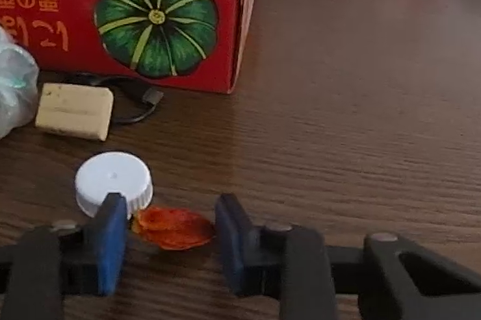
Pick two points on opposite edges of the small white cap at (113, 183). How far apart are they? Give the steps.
Actual size ~ 2.9 cm
Opposite edges: (75, 184), (151, 183)
Size in the image = sqrt((151 - 75)**2 + (184 - 183)**2) = 76 px
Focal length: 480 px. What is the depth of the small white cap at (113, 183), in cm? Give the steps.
Depth = focal length * actual size / size in the image = 480 * 2.9 / 76 = 18.3 cm
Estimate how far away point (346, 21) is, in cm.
31.0
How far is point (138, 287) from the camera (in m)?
0.157
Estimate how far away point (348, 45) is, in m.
0.283
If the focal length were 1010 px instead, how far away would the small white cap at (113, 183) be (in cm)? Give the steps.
Depth = focal length * actual size / size in the image = 1010 * 2.9 / 76 = 38.5 cm
